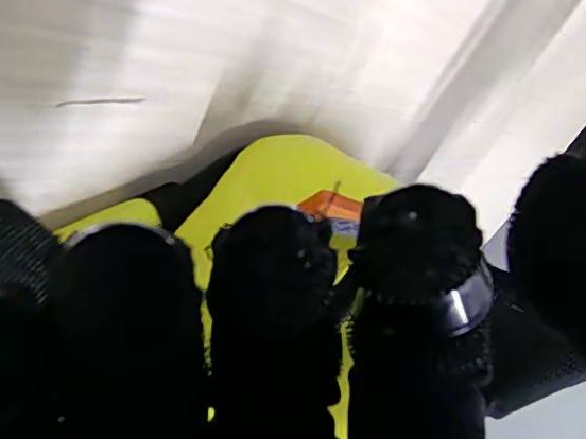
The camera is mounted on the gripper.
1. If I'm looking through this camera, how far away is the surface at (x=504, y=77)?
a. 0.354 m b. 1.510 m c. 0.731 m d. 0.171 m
a
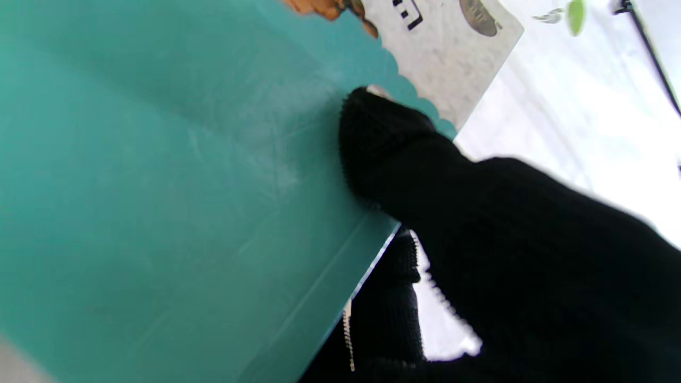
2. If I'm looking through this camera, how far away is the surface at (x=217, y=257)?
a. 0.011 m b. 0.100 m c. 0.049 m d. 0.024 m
b
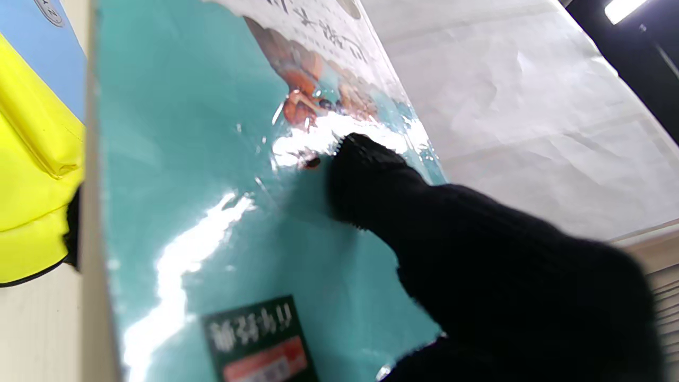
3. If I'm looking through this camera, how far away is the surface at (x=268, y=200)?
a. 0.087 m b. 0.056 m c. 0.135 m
a
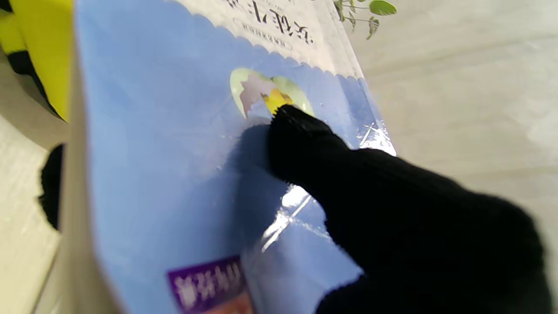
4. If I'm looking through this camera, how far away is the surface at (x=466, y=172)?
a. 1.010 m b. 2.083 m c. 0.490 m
c
